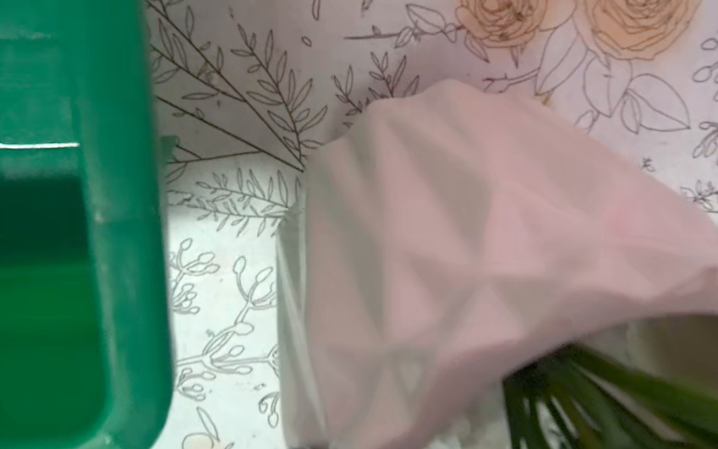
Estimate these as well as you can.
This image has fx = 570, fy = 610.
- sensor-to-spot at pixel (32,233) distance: 6 inches
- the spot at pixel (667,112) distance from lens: 7 inches
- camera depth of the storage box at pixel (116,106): 3 inches
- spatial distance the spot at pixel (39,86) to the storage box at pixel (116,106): 3 inches
